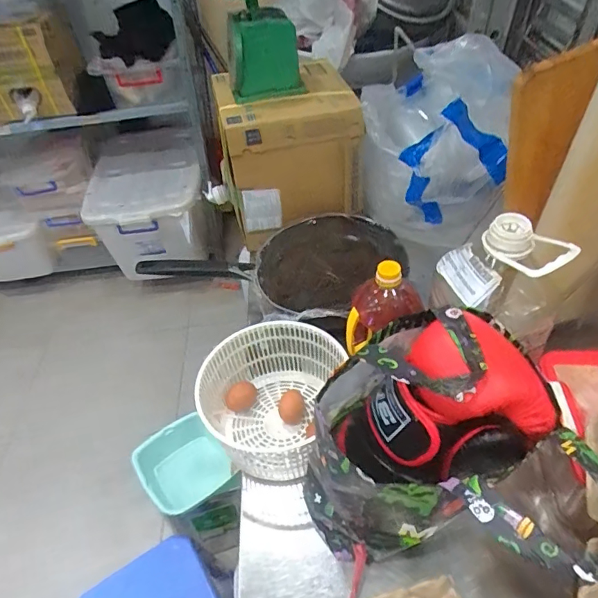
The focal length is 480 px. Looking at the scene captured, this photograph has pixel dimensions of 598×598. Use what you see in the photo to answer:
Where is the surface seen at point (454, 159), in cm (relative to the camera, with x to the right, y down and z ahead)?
(27.2, -24.4, 84.3)

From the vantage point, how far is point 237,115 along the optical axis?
947mm

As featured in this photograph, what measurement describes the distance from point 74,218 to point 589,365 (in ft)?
6.486

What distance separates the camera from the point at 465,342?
0.478 meters

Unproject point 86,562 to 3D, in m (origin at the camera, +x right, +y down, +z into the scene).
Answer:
(-0.640, 0.795, 1.446)

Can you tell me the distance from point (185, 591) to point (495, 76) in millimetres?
1117

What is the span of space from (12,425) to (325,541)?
196.9 cm

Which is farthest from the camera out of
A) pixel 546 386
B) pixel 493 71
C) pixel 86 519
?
pixel 86 519

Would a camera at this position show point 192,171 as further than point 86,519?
Yes

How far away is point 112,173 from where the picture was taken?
6.389 ft

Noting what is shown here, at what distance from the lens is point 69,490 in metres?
1.648

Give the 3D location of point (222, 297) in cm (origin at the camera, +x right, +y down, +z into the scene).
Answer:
(-32.6, -0.4, 204.4)

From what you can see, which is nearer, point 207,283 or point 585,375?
point 585,375

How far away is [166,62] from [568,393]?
171.4cm

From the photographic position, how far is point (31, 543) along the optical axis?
1.529 metres

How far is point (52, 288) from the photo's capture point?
7.392ft

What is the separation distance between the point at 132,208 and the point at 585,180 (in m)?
1.649

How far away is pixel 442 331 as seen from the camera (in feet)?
1.695

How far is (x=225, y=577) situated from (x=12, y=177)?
6.170ft

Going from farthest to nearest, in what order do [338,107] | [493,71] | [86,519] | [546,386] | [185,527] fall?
1. [86,519]
2. [185,527]
3. [338,107]
4. [493,71]
5. [546,386]

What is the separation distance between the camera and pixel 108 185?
74.44 inches

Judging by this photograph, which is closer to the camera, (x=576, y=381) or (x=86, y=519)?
(x=576, y=381)

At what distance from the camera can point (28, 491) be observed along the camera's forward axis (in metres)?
1.721
